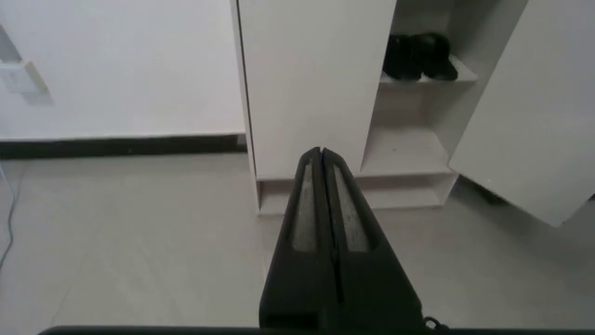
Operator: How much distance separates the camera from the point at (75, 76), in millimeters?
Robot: 895
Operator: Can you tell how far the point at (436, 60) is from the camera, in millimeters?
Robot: 771
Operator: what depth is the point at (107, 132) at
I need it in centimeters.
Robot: 102.2
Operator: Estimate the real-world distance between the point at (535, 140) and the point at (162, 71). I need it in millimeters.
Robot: 986
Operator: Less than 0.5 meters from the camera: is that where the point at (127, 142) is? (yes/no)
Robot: no
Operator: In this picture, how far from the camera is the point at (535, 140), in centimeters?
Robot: 66.6
